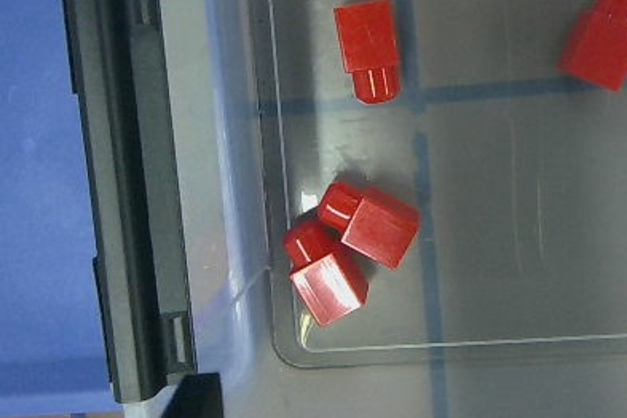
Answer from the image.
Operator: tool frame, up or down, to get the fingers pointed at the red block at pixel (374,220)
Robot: down
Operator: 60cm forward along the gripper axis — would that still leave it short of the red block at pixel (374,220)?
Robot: no
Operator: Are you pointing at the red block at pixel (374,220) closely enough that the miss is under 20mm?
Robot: no
